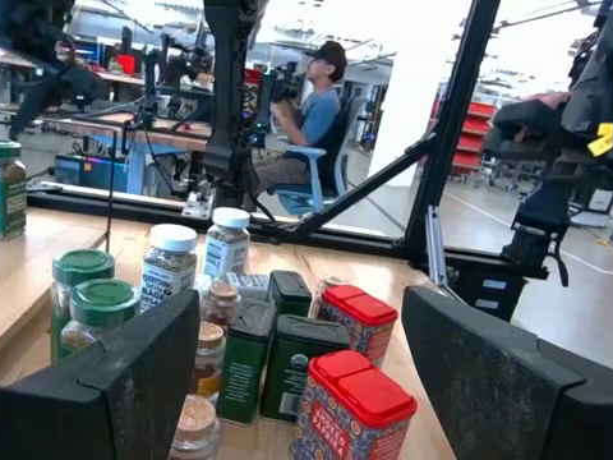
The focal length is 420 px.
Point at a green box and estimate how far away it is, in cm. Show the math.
Pixel: (249, 330)
Endpoints: (232, 420), (256, 300)
Span in pixels = √((256 - 232)² + (420 - 300)²) = 122 px
True span ≈ 9.6 cm
Distance from the camera = focal length · true span / span in pixels = 420 · 9.6 / 122 = 33.0 cm
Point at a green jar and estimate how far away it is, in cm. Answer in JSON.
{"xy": [82, 266], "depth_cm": 29.9}
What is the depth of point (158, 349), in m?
0.077
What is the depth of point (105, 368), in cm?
6.4
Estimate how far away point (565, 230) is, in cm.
78.9
